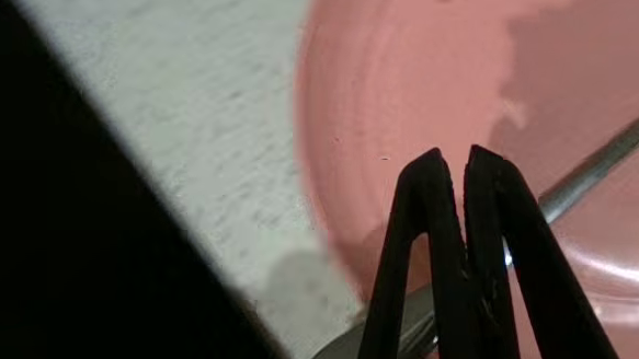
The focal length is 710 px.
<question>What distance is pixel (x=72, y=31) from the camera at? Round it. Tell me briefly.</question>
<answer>I'd estimate 11 in.</answer>
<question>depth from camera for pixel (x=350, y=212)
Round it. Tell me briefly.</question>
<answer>It's about 8 in away.</answer>
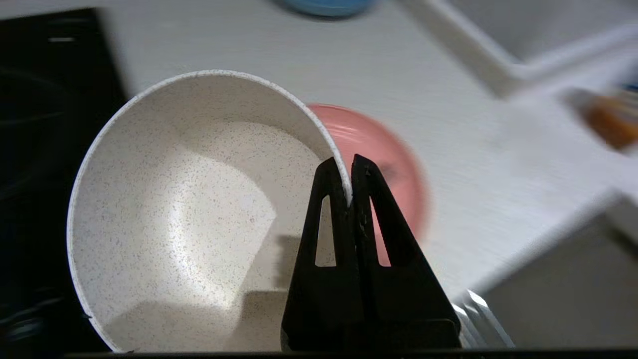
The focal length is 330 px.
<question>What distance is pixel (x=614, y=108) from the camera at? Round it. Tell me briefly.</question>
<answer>I'd estimate 15 in.</answer>
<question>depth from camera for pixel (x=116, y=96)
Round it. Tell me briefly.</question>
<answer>It's about 14 in away.</answer>
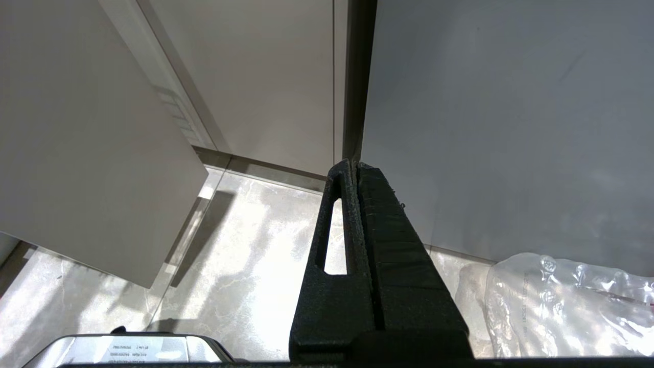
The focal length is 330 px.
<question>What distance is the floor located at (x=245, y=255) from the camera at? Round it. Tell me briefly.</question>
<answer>I'd estimate 35 in.</answer>
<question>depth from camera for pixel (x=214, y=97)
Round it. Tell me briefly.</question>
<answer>It's about 28 in away.</answer>
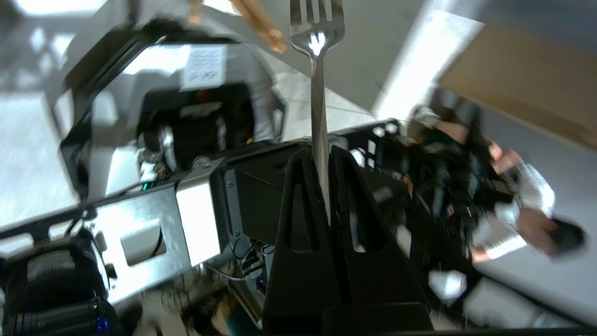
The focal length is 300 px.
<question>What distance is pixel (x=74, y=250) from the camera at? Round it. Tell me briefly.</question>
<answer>I'd estimate 14 in.</answer>
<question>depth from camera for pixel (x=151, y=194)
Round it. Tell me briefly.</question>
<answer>It's about 16 in away.</answer>
